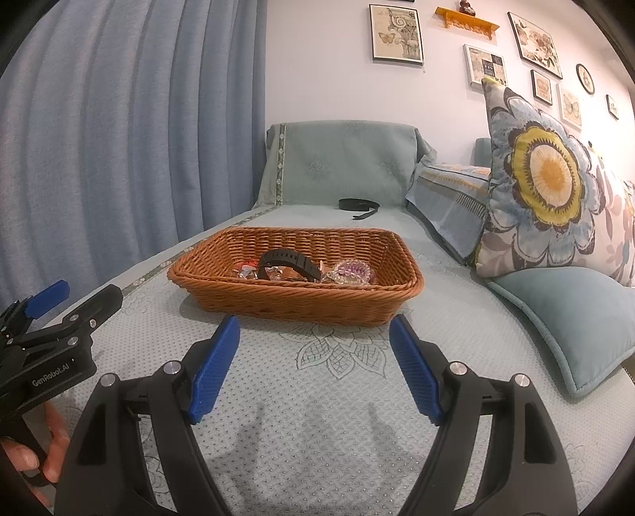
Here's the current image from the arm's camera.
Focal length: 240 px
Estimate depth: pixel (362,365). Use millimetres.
~205 millimetres
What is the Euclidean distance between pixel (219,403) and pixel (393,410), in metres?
~0.138 metres
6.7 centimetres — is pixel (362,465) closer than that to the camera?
Nope
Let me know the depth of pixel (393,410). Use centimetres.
~15.5 centimetres
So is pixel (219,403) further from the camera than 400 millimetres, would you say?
Nope
